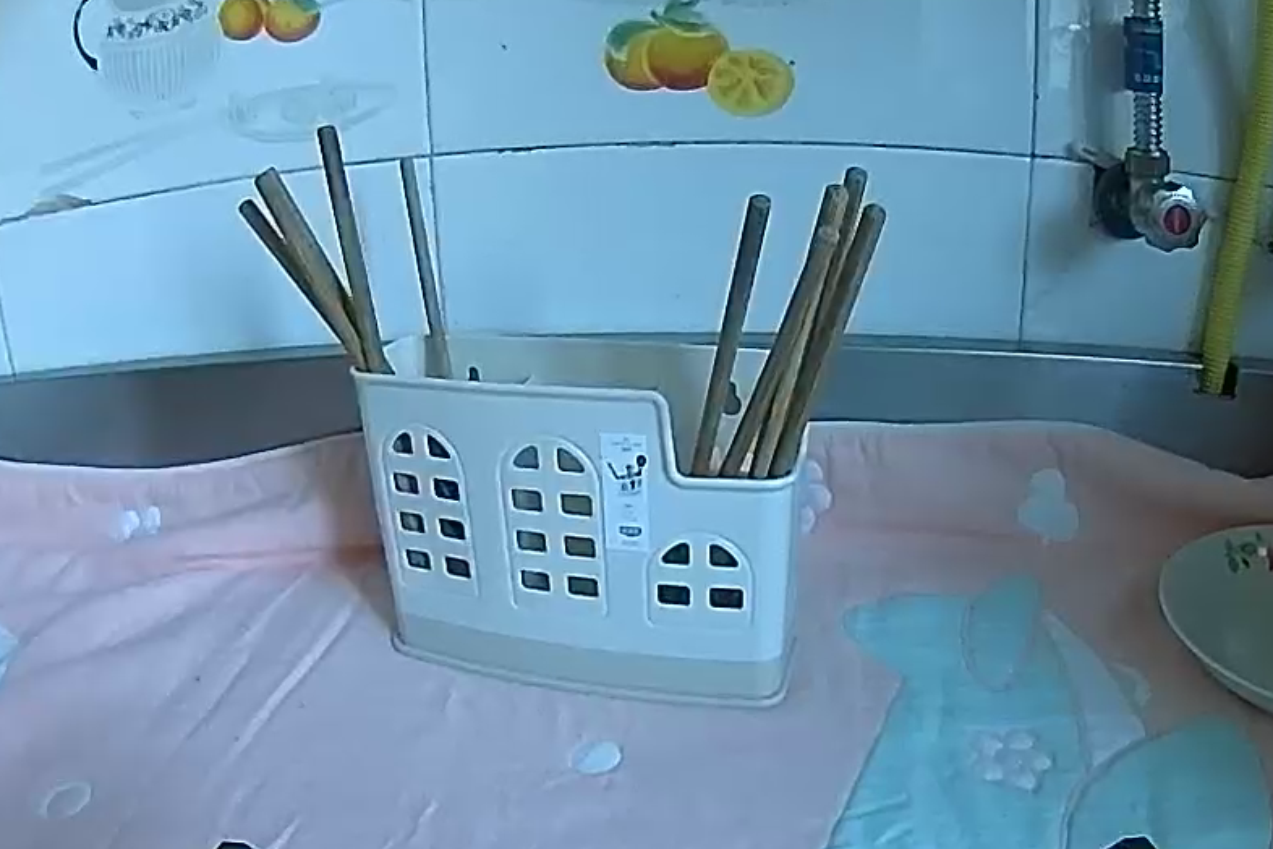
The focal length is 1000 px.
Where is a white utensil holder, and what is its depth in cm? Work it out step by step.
Pixel: (548, 541)
Endpoints: (564, 685), (583, 341)
Size in pixels = sqrt((583 - 564)**2 + (685 - 341)**2) = 345 px
True size ~ 15.6 cm
Distance from the camera = focal length * true size / size in pixels = 1000 * 15.6 / 345 = 45.2 cm
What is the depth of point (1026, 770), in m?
0.390
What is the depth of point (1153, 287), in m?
0.516
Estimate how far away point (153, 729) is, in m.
0.416
